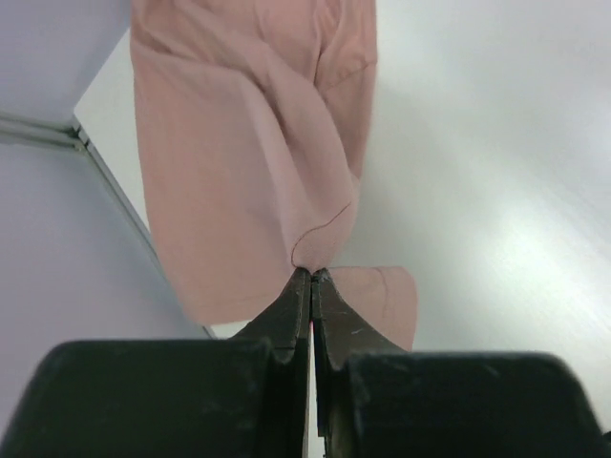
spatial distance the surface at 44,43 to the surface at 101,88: 82 millimeters
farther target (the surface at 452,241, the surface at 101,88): the surface at 101,88
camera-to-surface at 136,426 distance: 30 millimeters
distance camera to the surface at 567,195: 322 millimeters
